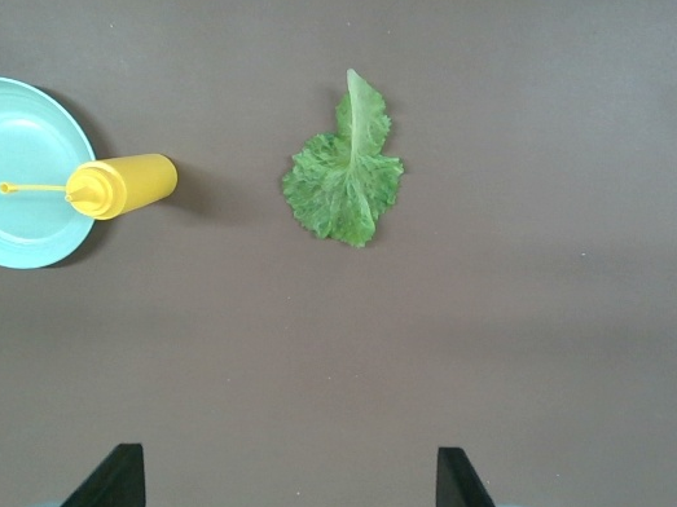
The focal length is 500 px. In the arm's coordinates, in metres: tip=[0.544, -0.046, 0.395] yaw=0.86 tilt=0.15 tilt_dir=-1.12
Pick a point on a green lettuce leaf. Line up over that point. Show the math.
Green lettuce leaf: at (341, 185)
Where the gripper would land: (335, 241)
Error right in the picture ≈ 0.007 m
Error up in the picture ≈ 0.061 m
Picture right, in the arm's axes = (cos(yaw), sin(yaw)) = (cos(0.86), sin(0.86)) = (0.652, 0.758)
Picture up, in the arm's axes = (-sin(yaw), cos(yaw)) = (-0.758, 0.652)
Move = error right × picture right + error up × picture up = 0.007 × (0.652, 0.758) + 0.061 × (-0.758, 0.652) = (-0.042, 0.045) m
Target = tip + move = (0.544, -0.046) + (-0.042, 0.045) = (0.502, -0.001) m
Distance to move = √((-0.042)² + 0.045²) = 0.062 m
Lined up before moving (within 0.02 m)? 0.062 ≥ 0.02, so no
